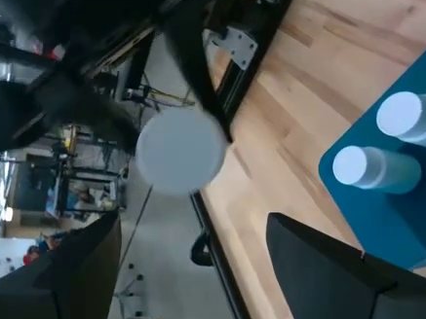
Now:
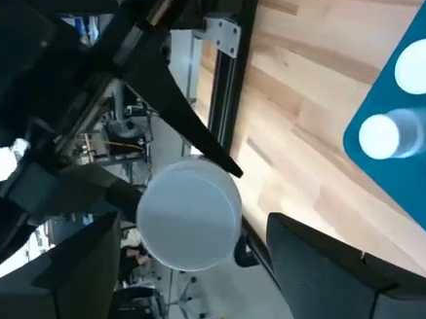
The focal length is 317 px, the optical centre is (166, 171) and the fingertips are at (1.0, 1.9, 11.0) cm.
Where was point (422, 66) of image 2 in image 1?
[399, 113]
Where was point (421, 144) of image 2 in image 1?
[380, 181]
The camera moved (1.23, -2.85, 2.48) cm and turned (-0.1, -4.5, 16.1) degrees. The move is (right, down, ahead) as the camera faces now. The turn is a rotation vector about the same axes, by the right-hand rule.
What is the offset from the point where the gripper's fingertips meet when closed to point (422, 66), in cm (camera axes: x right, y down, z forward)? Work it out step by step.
Match in image 1: (399, 113)
Lens distortion: small
With the camera's turn undone = (399, 113) rotated by (0.1, 4.5, -16.1) degrees = (412, 39)
Disparity in y = 39 - 66 = -27 px
Pixels from centre = 39 - 171 = -132 px
Depth = (focal length * move down - pixels from centre * move ahead) / disparity = (317 * (-2.85) - (-132) * 2.48) / (-27) = (-903.45 - (-327.36)) / (-27) = -576.09 / (-27) = 21.3 cm
Right of the camera ≈ 17.5 cm
Down from the camera ≈ -7.2 cm
From the fingertips = (right, down, depth) - fingertips = (17.5, -7.2, 21.3) - (1.0, 1.9, 11.0) = (16.5, -9.1, 10.3) cm
Between the fingers? no
